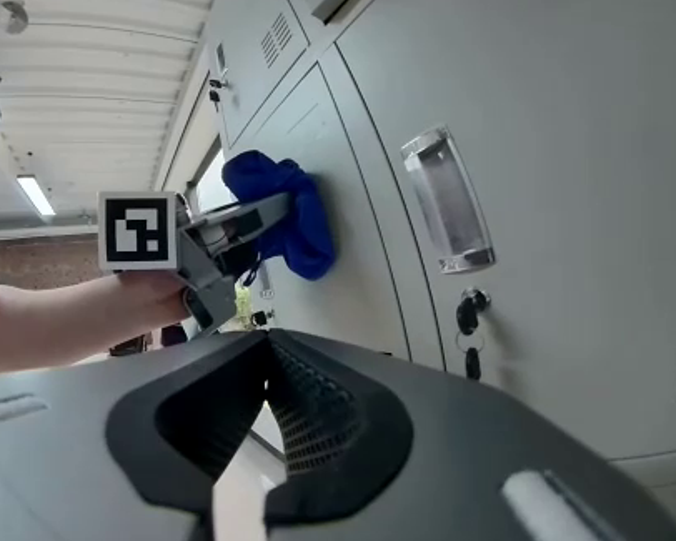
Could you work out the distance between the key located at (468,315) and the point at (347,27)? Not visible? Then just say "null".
About 28.5 centimeters apart.
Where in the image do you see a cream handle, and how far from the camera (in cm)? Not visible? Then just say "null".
null
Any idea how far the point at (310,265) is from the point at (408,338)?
Around 12.0 centimeters.
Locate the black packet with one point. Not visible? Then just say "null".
null
